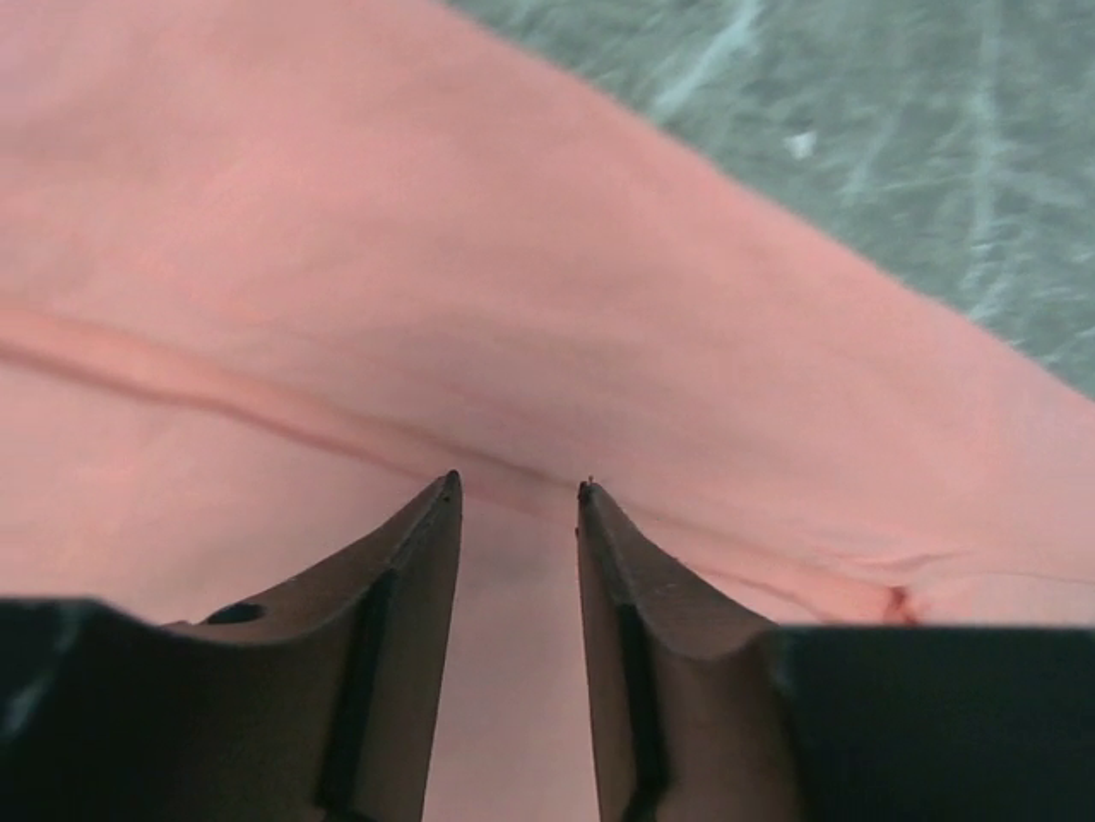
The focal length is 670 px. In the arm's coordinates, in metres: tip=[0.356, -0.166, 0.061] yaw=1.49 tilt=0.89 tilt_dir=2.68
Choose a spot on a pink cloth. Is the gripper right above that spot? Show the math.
Pink cloth: pixel (336, 252)
Where the gripper would land: (460, 466)
Gap right in the picture ≈ -0.034 m
Gap up in the picture ≈ 0.057 m
Picture right, in the arm's axes = (cos(yaw), sin(yaw)) = (cos(1.49), sin(1.49)) = (0.081, 0.997)
Picture up, in the arm's axes = (-sin(yaw), cos(yaw)) = (-0.997, 0.081)
Move = gap right · picture right + gap up · picture up = -0.034 · (0.081, 0.997) + 0.057 · (-0.997, 0.081) = (-0.060, -0.029) m
New position = tip + move = (0.356, -0.166) + (-0.060, -0.029) = (0.296, -0.195) m
Length of the move = √((-0.060)² + (-0.029)²) = 0.067 m
Lined up (within 0.02 m)? 0.067 ≥ 0.02, so no
